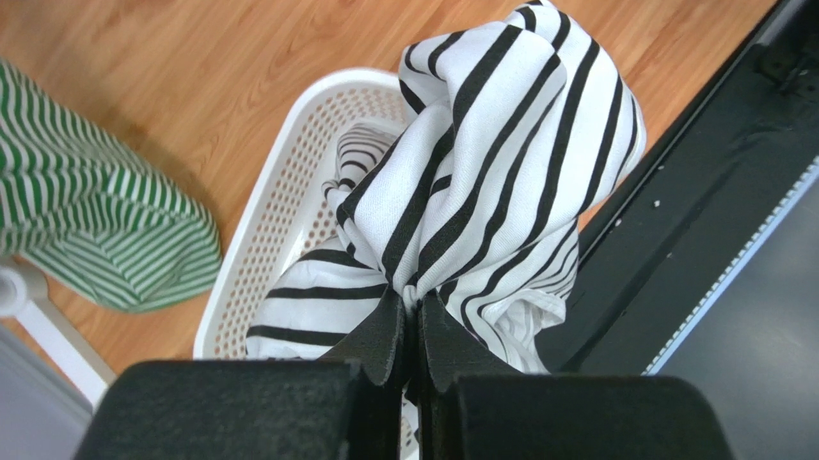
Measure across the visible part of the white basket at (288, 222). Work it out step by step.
Real span ≈ 31.2 cm
Opposite edges: (193, 353), (378, 71)
Apparent span = √((378 - 193)² + (353 - 71)²) = 337 px
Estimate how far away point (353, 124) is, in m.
0.447
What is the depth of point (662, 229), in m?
0.433
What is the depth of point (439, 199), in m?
0.121
